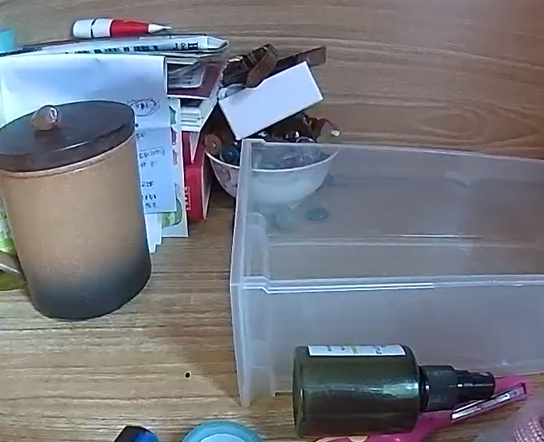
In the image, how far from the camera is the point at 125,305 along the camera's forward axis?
0.307 m

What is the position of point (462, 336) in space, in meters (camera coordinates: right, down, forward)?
(0.093, 0.056, 0.224)

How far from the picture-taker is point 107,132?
0.250 m

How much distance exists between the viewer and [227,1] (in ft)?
1.295

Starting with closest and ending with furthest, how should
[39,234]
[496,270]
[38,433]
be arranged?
1. [38,433]
2. [39,234]
3. [496,270]

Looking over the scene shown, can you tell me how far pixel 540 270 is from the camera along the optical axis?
34.0cm

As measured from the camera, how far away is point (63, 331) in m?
0.284

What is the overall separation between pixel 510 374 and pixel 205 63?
30.4 centimetres

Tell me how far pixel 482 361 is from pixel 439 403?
5.5cm

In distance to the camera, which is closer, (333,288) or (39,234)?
(333,288)

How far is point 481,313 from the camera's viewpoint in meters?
0.215

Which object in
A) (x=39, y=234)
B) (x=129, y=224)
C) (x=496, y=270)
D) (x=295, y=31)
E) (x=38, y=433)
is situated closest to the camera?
(x=38, y=433)

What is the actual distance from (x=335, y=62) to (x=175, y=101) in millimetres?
166

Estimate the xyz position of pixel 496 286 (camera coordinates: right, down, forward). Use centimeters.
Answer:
(10.1, 2.8, 20.5)

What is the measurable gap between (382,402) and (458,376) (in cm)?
4.1

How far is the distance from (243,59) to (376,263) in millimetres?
203

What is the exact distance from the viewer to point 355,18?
15.90 inches

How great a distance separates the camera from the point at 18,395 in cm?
23.8

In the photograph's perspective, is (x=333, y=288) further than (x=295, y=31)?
No

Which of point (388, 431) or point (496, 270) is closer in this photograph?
point (388, 431)

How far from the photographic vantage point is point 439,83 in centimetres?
43.2

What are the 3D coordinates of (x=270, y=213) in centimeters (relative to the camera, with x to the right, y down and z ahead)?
(-0.1, -0.6, 37.1)

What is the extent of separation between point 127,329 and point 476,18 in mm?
387
